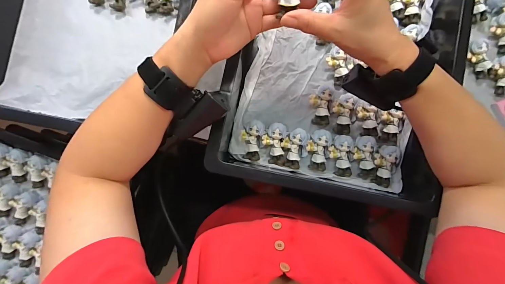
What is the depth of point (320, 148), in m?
0.370
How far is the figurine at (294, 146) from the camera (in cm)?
38.0
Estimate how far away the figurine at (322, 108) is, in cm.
39.4
